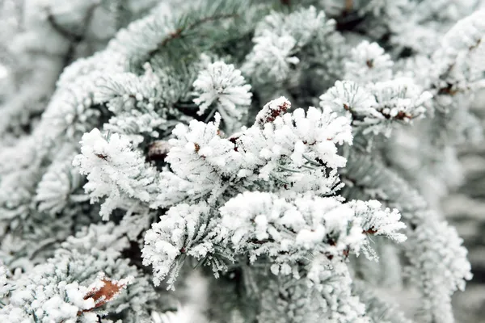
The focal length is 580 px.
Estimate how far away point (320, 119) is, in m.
0.384
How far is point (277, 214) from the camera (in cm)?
35.6
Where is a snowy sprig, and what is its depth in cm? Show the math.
Pixel: (257, 154)
Opposite edges: (162, 174), (351, 138)
Span in pixels = √((351 - 162)² + (174 - 138)²) = 192 px
Actual span ≈ 13.0 cm
Distance from the camera = focal length × actual span / span in pixels = 580 × 13.0 / 192 = 39.3 cm
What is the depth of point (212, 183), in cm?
41.6
